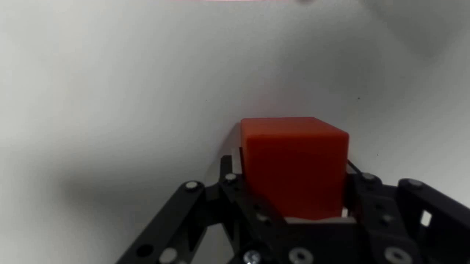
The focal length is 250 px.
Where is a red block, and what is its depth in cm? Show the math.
Pixel: (294, 147)
Edge pixels: (243, 168), (345, 168)
Apparent size = 345 − 243 = 102 px
Actual size ≈ 5.3 cm
Depth = focal length × actual size ÷ apparent size = 250 × 5.3 ÷ 102 = 13.0 cm
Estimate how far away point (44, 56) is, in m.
0.167
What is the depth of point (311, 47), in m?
0.172
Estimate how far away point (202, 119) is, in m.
0.176
